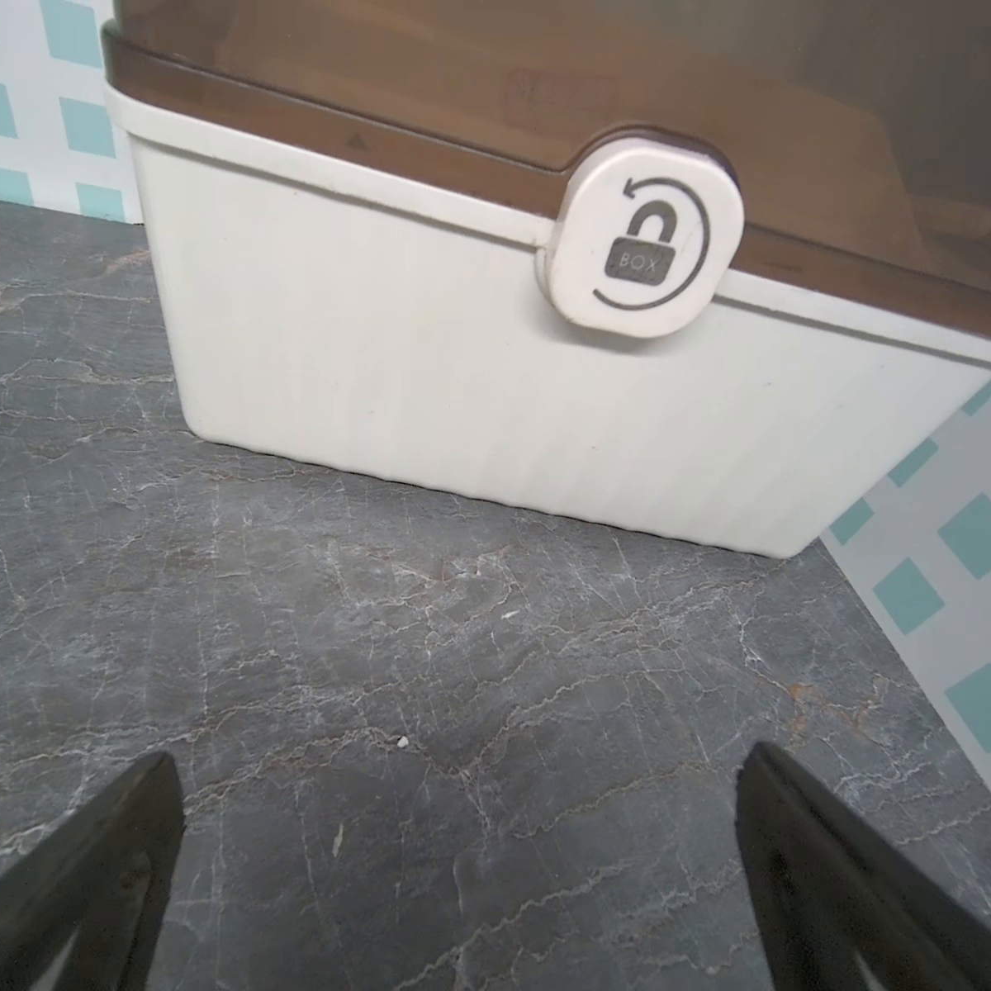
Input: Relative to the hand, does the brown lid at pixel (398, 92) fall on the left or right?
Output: left
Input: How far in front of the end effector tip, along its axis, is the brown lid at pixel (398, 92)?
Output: 12.7 cm
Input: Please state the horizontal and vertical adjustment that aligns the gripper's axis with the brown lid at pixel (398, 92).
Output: left: 1.6 cm and up: 11.0 cm
